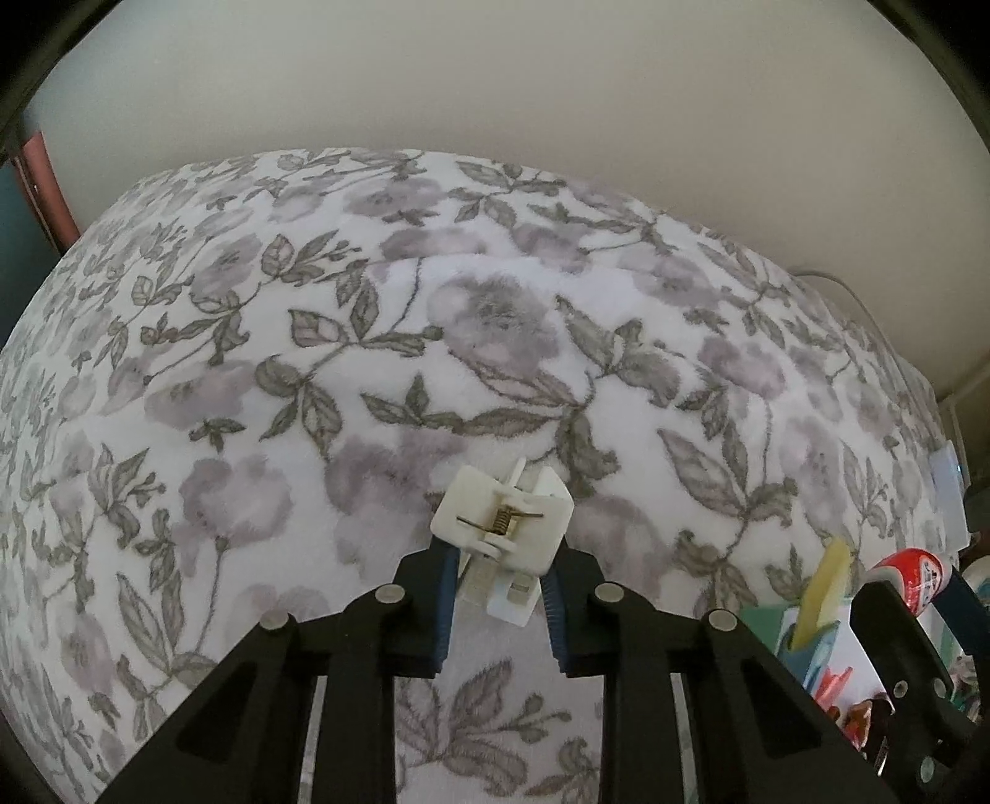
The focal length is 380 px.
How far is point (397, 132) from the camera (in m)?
0.29
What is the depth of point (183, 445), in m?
0.15
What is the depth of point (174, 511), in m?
0.14
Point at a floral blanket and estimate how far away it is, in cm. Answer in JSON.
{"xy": [249, 383], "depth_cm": 15.9}
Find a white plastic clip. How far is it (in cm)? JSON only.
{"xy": [507, 531], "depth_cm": 10.2}
